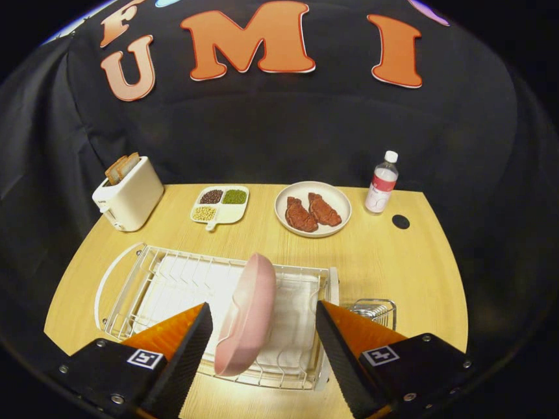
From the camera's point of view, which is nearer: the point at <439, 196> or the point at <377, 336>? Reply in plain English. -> Of the point at <439, 196> and the point at <377, 336>, nearest the camera position is the point at <377, 336>.
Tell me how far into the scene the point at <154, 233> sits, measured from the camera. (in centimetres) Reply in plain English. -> From where the picture was taken, the point at <154, 233> is about 48.3 cm away.
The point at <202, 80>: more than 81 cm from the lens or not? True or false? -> false
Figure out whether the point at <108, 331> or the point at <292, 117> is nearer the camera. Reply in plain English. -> Between the point at <292, 117> and the point at <108, 331>, the one more in the foreground is the point at <108, 331>.
